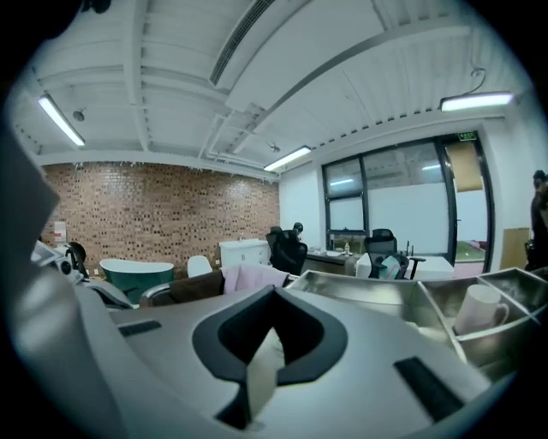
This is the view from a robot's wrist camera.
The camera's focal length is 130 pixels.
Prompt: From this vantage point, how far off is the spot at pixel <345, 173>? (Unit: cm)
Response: Measured from the camera, the spot at pixel <345, 173> is 261.3 cm away.

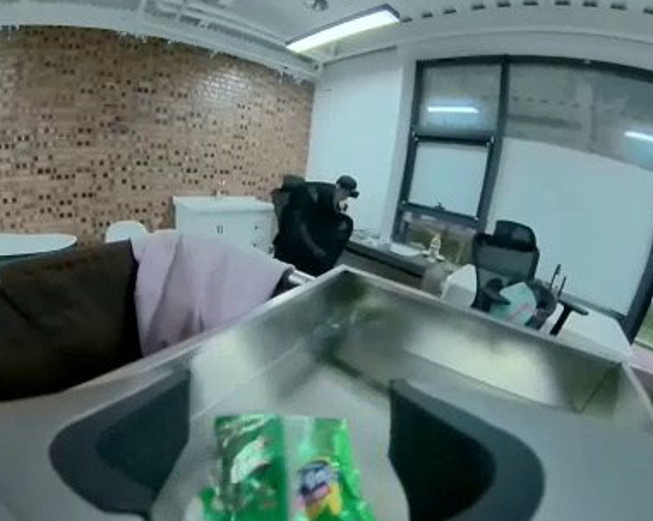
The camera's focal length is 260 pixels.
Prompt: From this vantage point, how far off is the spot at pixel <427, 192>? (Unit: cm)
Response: Measured from the camera, the spot at pixel <427, 192> is 269.6 cm away.

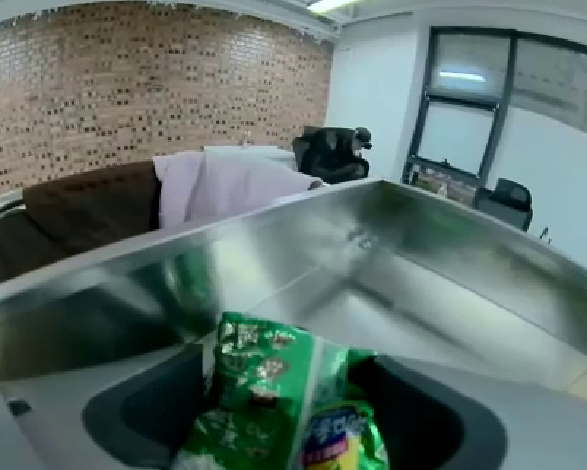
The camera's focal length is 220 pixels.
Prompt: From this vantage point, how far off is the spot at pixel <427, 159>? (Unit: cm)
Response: Measured from the camera, the spot at pixel <427, 159> is 234.0 cm away.

